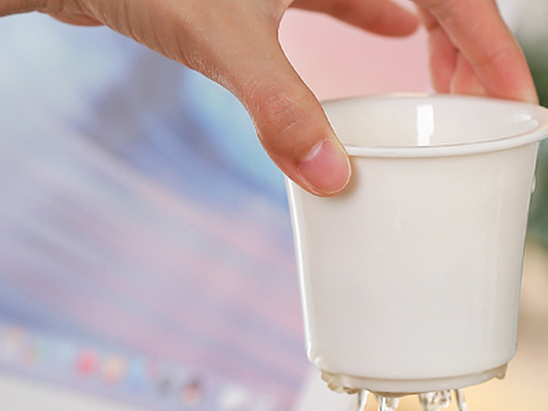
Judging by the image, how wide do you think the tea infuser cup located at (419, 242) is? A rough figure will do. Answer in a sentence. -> The width across the tea infuser cup located at (419, 242) works out to 85 mm.
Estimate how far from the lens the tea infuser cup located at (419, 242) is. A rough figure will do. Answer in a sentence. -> From the lens, the tea infuser cup located at (419, 242) is about 598 mm away.
